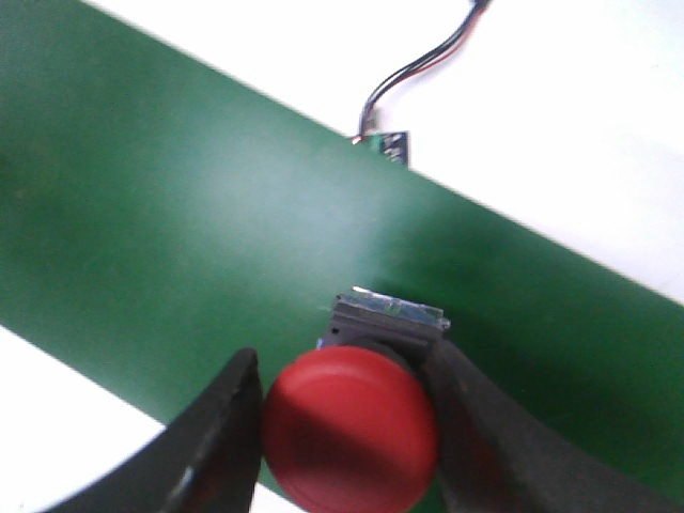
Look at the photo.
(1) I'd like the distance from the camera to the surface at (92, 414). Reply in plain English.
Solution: It's roughly 319 mm from the lens.
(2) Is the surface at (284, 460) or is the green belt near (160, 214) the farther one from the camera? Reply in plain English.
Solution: The green belt near (160, 214) is further.
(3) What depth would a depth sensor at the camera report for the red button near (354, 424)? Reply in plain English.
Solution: It's 97 mm away.
